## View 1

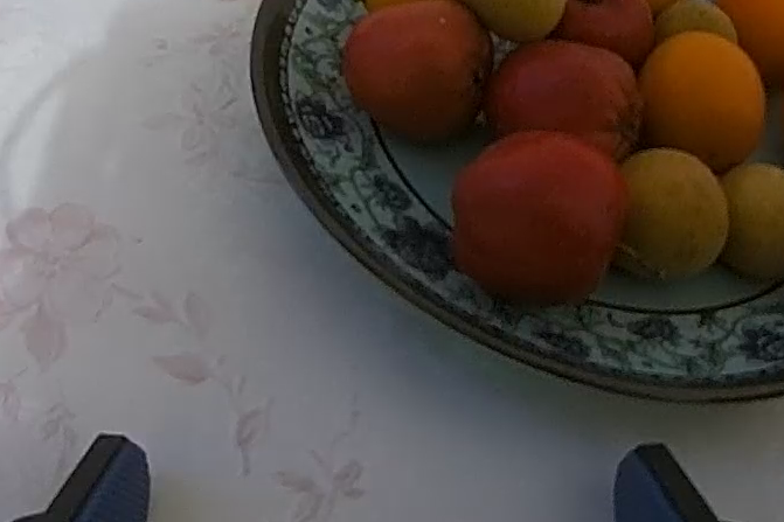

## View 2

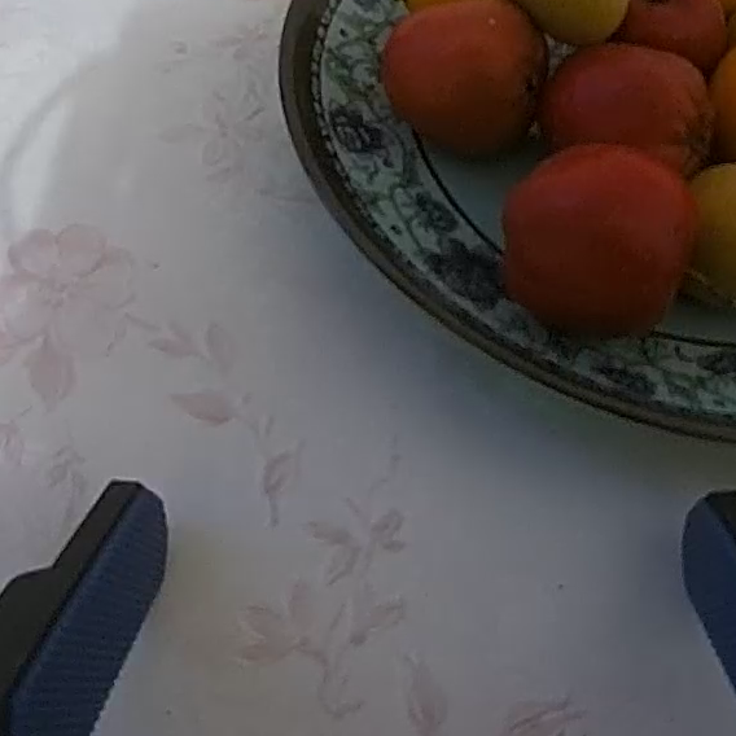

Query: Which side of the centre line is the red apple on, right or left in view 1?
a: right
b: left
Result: a
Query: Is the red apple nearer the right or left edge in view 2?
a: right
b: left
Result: a
